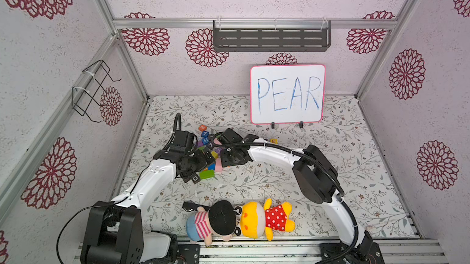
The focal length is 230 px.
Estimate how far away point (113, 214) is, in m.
0.45
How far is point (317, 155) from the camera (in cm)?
58.9
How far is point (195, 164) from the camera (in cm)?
76.0
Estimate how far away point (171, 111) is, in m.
1.18
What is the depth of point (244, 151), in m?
0.70
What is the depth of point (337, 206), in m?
0.60
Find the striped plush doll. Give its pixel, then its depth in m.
(219, 220), 0.743 m
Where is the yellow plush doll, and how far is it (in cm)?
(256, 220), 76.3 cm
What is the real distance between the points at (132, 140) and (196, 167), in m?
0.53
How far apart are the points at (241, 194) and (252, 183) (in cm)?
6.6
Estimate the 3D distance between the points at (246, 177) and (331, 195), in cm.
41.0
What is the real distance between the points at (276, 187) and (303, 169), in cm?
38.7
